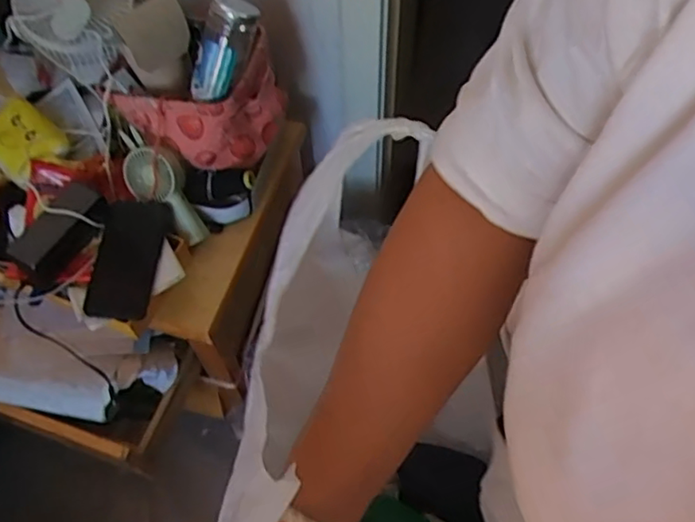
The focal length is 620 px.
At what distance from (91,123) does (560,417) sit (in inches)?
32.42

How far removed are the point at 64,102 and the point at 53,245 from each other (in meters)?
0.247

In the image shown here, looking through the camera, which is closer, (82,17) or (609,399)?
(609,399)

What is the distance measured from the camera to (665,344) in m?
0.199

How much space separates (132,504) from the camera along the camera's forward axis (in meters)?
1.198

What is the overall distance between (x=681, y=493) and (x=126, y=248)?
0.955 meters

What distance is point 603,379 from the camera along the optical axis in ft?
0.734

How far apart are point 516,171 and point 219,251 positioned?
25.15 inches

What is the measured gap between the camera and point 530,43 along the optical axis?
0.258 m

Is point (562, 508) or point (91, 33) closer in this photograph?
point (562, 508)

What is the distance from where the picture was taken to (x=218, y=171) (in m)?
0.858

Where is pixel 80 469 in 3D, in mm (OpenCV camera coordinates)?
(-494, 387, 1144)

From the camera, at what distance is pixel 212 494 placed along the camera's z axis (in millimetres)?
1262

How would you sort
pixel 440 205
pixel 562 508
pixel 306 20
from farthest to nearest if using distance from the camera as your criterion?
pixel 306 20, pixel 440 205, pixel 562 508

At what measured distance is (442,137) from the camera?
331 mm

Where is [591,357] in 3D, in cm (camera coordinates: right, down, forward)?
(8.9, 3.5, 22.6)

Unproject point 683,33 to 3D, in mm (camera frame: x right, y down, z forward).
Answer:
(94, -64, 172)

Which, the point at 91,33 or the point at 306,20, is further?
the point at 306,20

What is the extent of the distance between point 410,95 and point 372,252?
654mm

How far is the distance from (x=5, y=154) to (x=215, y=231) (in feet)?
1.013

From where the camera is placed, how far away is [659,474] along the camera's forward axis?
0.695 ft

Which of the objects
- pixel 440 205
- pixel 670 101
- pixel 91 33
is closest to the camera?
pixel 670 101

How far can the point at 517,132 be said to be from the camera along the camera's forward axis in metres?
0.267
